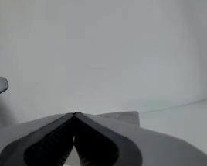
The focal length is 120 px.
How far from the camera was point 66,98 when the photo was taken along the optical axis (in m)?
0.701

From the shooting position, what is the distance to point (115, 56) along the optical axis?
54.7 centimetres

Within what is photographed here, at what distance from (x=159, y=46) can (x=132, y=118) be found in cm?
31.5

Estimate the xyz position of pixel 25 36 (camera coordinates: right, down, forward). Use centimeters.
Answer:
(-53.5, -30.8, 64.8)

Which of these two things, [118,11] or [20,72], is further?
[20,72]

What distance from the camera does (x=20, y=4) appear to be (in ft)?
1.888

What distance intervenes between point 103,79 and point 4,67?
92.2cm

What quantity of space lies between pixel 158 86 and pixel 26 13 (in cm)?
91.0

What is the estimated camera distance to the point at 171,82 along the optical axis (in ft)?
1.704

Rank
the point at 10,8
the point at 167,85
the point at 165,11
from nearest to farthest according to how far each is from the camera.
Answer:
the point at 165,11 → the point at 167,85 → the point at 10,8

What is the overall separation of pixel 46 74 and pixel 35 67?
0.347ft

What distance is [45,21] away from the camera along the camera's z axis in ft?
1.885

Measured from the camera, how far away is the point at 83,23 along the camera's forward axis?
1.740 ft

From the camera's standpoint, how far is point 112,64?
56.4 centimetres

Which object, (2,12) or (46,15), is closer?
(46,15)

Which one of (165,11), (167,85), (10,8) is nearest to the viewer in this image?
(165,11)

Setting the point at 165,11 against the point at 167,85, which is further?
the point at 167,85

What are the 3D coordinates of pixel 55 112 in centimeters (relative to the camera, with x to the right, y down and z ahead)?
(-32.2, 21.6, 76.7)

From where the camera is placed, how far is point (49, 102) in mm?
757

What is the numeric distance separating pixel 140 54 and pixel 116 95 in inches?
9.04

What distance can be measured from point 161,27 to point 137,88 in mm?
287

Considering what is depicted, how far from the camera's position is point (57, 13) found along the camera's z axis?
54.3 centimetres

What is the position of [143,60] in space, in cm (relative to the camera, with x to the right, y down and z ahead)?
(18.3, -9.6, 52.0)
